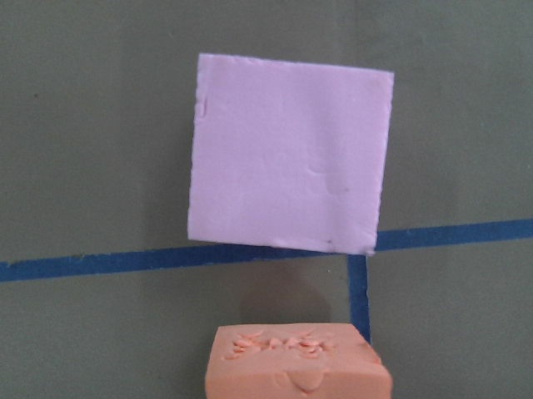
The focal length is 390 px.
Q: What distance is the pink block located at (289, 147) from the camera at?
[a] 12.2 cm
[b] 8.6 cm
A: [a] 12.2 cm
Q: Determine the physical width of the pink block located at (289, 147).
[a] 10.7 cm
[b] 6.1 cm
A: [b] 6.1 cm
